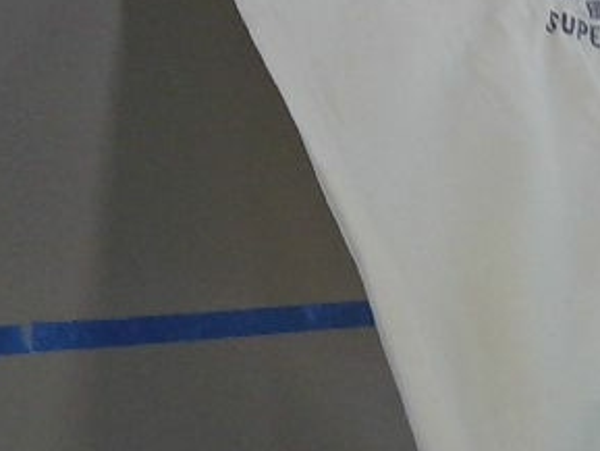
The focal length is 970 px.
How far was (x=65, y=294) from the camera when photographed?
1.186 ft

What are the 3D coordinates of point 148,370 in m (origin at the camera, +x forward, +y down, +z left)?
(0.365, 0.053, 0.054)

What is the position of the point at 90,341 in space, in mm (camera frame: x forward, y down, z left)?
(361, 41, 74)

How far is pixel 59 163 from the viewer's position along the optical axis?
1.180ft

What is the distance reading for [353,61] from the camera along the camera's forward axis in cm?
34.2

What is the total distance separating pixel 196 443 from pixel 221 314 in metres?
0.05

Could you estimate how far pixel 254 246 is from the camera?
371mm

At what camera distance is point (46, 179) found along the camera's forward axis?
359mm

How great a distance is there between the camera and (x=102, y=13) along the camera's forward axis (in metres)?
0.36

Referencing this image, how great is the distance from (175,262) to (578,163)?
0.499 ft

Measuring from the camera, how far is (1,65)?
356 mm

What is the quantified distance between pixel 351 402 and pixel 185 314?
0.07m

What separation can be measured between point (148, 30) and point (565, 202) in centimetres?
16.4

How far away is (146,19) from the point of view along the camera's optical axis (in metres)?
0.36

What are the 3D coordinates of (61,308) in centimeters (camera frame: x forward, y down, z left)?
(36.1, 2.9, 8.4)

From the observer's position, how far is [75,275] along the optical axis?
1.187 ft

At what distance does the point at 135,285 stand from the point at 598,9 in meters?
0.21

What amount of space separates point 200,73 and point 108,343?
0.339 feet
